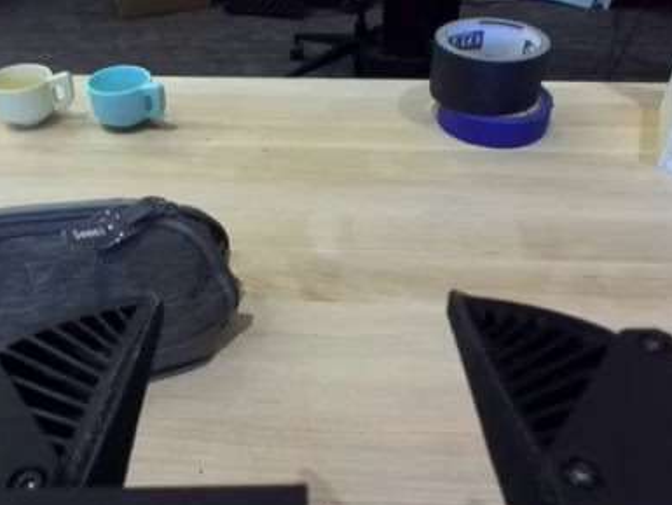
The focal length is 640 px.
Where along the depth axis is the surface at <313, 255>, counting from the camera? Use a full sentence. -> The distance from the camera to the surface at <313, 255> is 0.436 metres.
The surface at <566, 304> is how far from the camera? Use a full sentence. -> The surface at <566, 304> appears at a camera distance of 0.406 metres.
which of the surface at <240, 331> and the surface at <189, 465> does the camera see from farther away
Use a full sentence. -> Of the pair the surface at <240, 331> and the surface at <189, 465>, the one farther out is the surface at <240, 331>.
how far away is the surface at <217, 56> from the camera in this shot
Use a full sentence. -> Along the camera's viewing axis, the surface at <217, 56> is 2.781 metres out.
